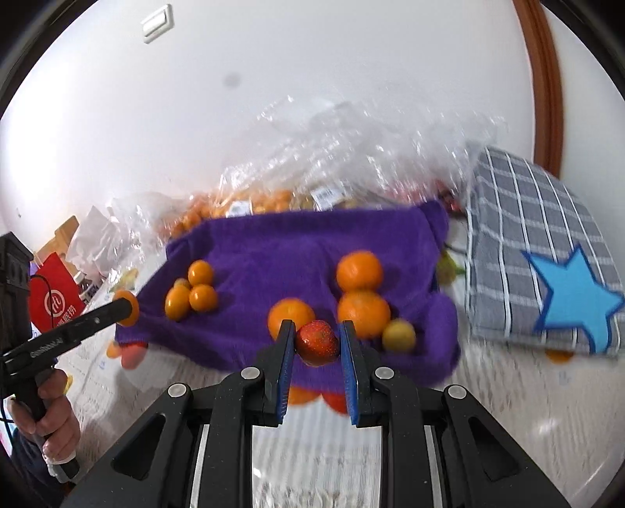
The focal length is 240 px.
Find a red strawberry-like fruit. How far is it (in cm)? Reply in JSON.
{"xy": [317, 343], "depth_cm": 10.5}
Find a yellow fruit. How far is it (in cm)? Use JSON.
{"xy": [398, 335], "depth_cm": 16.3}
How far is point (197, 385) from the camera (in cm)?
18.2
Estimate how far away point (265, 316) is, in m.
0.231
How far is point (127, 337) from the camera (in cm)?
22.6
